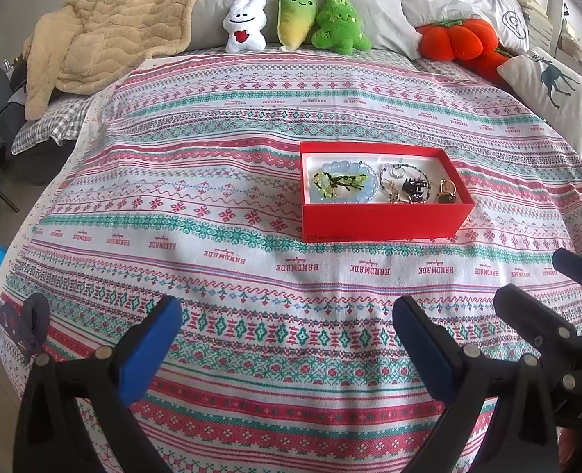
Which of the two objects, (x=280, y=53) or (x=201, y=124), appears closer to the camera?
(x=201, y=124)

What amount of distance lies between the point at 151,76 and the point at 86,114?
0.243 metres

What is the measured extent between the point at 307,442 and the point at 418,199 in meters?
0.238

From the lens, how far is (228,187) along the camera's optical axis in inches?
10.52

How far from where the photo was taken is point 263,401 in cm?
15.8

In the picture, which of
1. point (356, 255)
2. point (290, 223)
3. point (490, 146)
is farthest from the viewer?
point (490, 146)

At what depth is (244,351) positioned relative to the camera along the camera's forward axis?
0.605ft

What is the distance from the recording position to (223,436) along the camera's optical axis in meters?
0.141

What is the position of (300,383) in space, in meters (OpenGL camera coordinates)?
(0.008, -0.110, -0.166)

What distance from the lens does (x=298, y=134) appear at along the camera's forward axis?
1.075 ft

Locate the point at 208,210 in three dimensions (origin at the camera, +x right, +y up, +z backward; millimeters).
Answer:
(-88, 27, -256)

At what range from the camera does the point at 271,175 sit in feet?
0.969

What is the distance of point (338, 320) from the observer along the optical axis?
0.664ft

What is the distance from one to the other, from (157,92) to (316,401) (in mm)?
585

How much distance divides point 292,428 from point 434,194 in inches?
9.94

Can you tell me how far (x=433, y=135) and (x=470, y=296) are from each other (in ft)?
0.900

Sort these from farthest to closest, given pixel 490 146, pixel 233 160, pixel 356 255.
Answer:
1. pixel 490 146
2. pixel 233 160
3. pixel 356 255

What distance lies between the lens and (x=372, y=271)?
0.228 m

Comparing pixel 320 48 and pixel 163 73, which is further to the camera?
pixel 320 48

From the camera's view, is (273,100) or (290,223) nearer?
(290,223)

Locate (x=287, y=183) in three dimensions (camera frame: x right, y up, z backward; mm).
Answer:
(-4, 62, -292)

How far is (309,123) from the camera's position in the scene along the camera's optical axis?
13.06 inches

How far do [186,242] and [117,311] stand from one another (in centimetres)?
10.1
